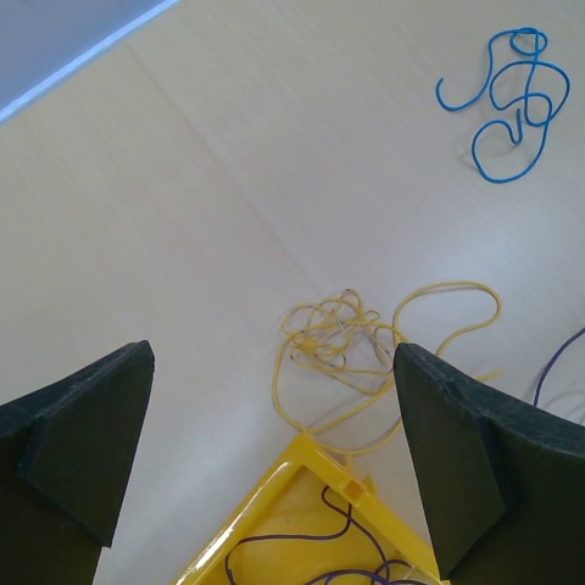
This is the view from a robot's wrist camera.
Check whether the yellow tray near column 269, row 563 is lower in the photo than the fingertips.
yes
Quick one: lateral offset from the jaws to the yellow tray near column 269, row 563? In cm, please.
left 0.6 centimetres
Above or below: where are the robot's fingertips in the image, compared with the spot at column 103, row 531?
above
